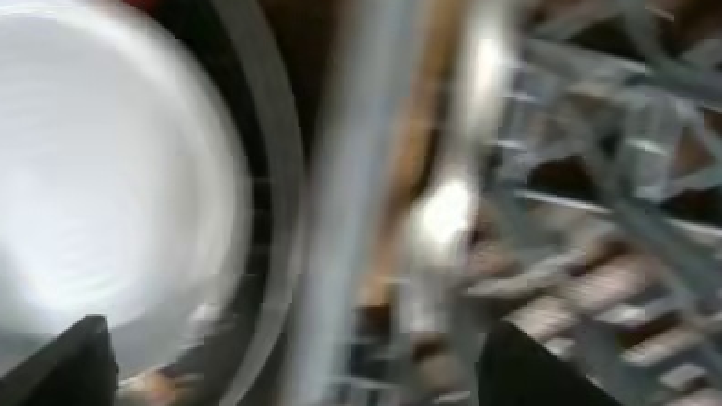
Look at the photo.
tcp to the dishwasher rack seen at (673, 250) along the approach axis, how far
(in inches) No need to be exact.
Close to 5 inches.
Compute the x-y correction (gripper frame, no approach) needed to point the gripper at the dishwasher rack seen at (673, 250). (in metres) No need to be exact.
The gripper should go 0.16 metres to the right and 0.07 metres down.
